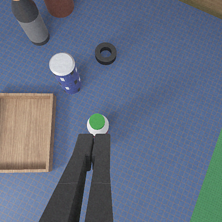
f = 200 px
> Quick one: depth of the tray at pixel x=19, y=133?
0.516 m
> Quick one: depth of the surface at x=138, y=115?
0.537 m
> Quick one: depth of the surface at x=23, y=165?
0.499 m
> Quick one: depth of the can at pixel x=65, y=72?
0.417 m
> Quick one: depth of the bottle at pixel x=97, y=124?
0.382 m
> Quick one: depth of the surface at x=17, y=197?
0.485 m
